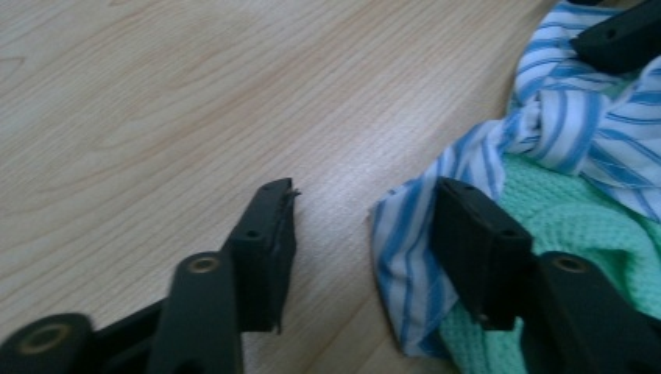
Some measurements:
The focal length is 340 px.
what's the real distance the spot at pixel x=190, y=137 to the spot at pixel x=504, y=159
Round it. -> Somewhere around 11 centimeters.
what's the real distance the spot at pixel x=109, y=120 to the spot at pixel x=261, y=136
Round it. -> Somewhere around 5 centimeters.
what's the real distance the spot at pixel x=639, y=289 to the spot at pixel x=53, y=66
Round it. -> Somewhere around 20 centimeters.
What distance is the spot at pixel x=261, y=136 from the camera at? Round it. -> Depth: 12 centimeters.
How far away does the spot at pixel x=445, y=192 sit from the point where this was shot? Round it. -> It's roughly 8 centimeters from the lens.
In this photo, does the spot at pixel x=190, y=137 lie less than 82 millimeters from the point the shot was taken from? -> No
